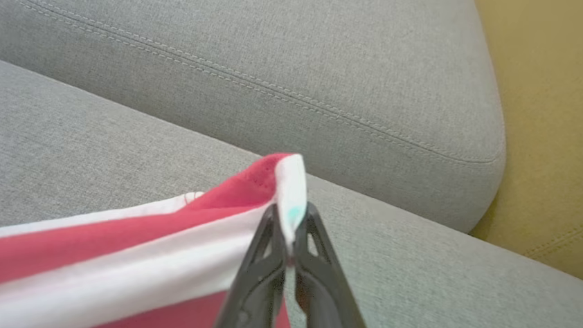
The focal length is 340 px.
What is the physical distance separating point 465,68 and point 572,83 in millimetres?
104

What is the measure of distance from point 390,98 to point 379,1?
0.149 m

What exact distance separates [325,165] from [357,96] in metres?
0.070

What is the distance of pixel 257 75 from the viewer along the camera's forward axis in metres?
0.308

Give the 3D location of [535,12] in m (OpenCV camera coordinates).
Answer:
(0.319, -0.197, 0.456)

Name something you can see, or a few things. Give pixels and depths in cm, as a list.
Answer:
- garment (50,298): 12.4 cm

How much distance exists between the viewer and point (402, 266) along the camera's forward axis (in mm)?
185

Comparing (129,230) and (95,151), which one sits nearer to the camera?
(129,230)

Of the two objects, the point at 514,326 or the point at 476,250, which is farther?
the point at 476,250

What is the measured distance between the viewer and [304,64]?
31.9 cm

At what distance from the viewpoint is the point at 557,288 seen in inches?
8.70

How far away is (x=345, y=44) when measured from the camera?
0.340 metres

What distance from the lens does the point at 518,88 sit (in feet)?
1.399

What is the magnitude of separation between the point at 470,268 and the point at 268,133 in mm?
195

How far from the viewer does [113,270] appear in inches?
5.28

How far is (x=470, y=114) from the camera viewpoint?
1.184ft

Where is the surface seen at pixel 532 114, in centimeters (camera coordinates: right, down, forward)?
(27.2, -5.6, 39.0)

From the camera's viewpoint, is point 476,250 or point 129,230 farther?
point 476,250
